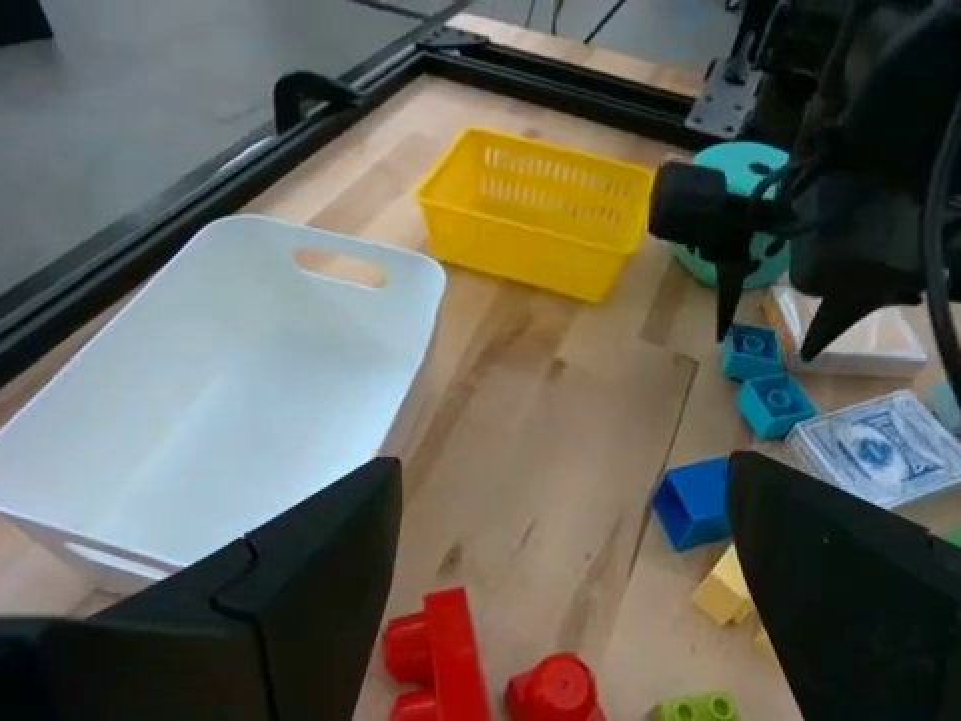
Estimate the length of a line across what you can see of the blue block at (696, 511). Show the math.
Real size ≈ 4.1 cm
Edge pixels: (685, 467), (705, 544)
Apparent size = sqrt((705 - 685)^2 + (544 - 467)^2) = 80 px
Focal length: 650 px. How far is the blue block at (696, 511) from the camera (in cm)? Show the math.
Distance = focal length * real size / apparent size = 650 * 4.1 / 80 = 33.3 cm
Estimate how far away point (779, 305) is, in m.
0.46
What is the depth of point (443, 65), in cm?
69.0
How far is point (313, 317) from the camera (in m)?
0.40
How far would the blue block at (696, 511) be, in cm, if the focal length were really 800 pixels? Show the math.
Distance = focal length * real size / apparent size = 800 * 4.1 / 80 = 41.0 cm
